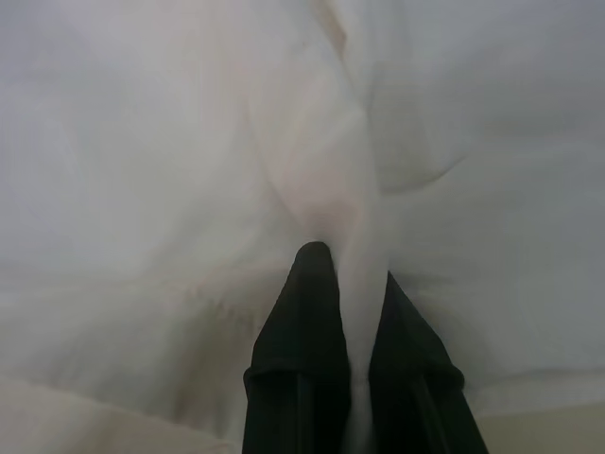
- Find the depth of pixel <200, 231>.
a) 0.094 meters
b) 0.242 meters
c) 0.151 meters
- a)
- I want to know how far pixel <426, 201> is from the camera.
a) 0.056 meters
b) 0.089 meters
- b)
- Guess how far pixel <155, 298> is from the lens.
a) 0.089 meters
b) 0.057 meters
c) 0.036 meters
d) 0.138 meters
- a)
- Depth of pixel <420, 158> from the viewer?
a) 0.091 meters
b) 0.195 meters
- a)
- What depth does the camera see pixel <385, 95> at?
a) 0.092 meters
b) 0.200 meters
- a)
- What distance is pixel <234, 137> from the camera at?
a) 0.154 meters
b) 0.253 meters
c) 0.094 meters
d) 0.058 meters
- c)
